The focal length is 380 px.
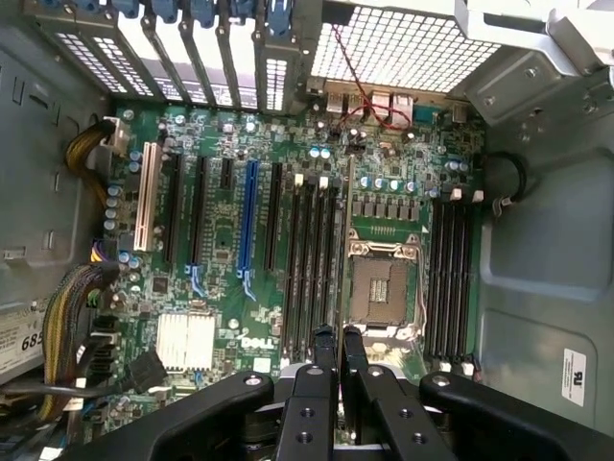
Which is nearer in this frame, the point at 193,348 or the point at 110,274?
the point at 110,274

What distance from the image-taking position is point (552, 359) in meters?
0.246

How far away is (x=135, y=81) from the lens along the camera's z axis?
0.901ft

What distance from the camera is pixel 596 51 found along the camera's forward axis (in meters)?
0.194

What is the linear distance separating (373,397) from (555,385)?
21.2 centimetres

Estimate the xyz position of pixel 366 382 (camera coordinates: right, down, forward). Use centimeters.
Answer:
(1.7, 4.1, 10.4)

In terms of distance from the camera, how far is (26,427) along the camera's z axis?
230mm

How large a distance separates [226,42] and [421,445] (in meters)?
0.220

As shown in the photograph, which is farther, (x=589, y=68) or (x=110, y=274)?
(x=110, y=274)

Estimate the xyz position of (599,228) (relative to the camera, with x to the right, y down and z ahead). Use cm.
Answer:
(17.1, -0.4, 21.8)

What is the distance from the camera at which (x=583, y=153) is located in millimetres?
231

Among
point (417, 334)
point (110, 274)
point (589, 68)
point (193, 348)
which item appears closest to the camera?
point (589, 68)

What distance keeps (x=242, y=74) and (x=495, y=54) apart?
0.164 metres

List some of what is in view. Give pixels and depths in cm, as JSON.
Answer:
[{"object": "processor socket", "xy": [382, 288], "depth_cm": 32.5}, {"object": "motherboard", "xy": [220, 288], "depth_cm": 31.3}]

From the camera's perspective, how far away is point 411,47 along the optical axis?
0.237 metres

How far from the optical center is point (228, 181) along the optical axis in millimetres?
307

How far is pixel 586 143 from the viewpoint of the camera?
227 millimetres
